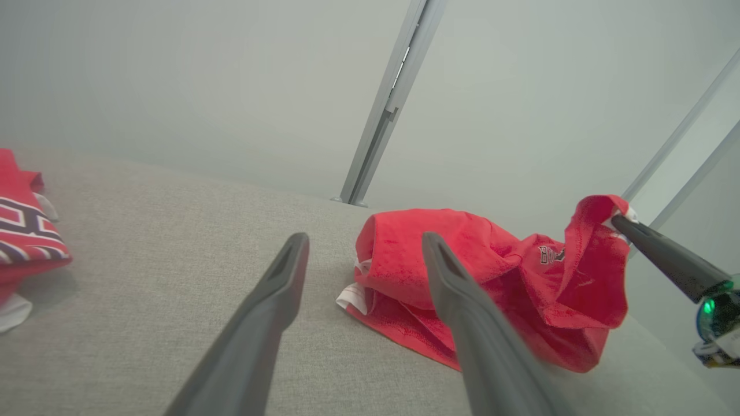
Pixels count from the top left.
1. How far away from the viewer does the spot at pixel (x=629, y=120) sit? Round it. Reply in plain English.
Seen from the camera, the spot at pixel (x=629, y=120) lies at a depth of 83cm.
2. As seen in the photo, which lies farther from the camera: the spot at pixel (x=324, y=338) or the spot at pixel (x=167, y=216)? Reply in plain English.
Between the spot at pixel (x=324, y=338) and the spot at pixel (x=167, y=216), the object deeper in the scene is the spot at pixel (x=167, y=216).
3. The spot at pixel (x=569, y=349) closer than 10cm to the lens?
nope
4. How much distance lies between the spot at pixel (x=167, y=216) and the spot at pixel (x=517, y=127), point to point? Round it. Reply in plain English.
The spot at pixel (x=167, y=216) and the spot at pixel (x=517, y=127) sit about 82cm from each other.
